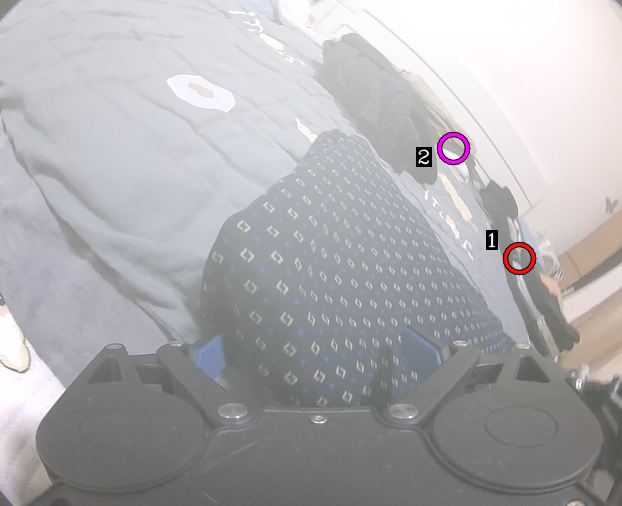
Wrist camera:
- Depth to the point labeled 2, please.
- 1.38m
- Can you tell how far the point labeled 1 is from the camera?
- 0.96m
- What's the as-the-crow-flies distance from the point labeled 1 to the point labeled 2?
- 0.72m
